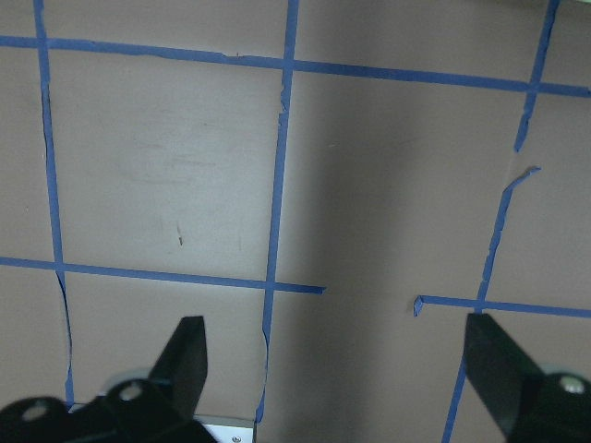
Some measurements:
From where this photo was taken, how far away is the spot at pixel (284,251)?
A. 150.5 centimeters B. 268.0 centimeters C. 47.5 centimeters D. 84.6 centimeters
C
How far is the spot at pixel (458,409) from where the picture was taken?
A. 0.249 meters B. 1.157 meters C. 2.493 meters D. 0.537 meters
D
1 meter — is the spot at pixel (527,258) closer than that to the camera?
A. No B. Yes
B
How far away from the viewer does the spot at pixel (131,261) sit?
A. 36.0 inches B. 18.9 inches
B
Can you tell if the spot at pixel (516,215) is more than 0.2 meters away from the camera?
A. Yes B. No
A
